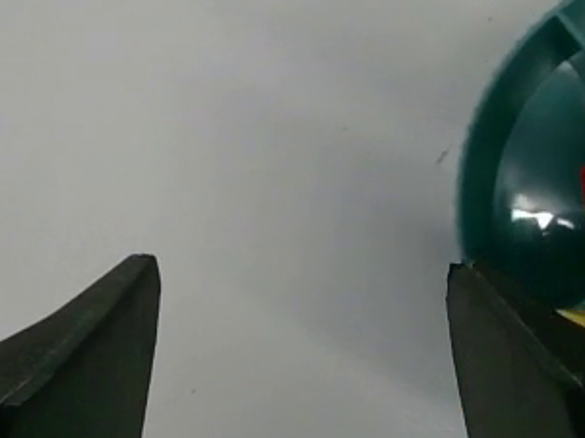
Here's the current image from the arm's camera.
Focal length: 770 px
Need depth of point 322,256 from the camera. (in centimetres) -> 34.4
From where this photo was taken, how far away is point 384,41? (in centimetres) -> 33.2
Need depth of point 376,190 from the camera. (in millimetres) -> 334
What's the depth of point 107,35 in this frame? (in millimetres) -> 385
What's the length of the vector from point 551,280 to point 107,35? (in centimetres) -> 25.0
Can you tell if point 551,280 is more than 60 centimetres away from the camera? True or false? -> False
